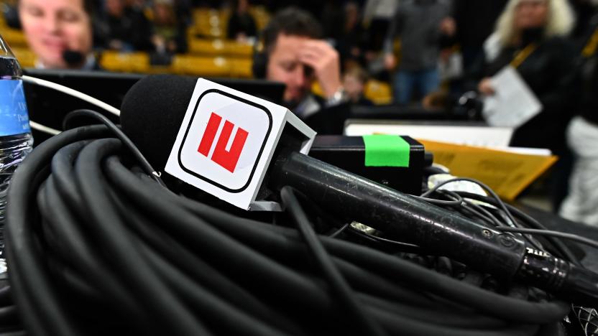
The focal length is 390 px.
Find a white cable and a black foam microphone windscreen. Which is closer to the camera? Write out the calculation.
White cable: pixel (71, 93), depth ≈ 38.2 cm
Black foam microphone windscreen: pixel (156, 114), depth ≈ 30.4 cm
Comparison: 30.4 < 38.2
Closer to the camera: black foam microphone windscreen
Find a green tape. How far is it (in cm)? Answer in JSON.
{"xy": [386, 151], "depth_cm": 34.9}
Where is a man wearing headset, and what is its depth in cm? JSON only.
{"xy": [300, 62], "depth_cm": 91.9}
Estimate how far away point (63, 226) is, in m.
0.210
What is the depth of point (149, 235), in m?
0.216
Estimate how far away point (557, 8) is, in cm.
127.3
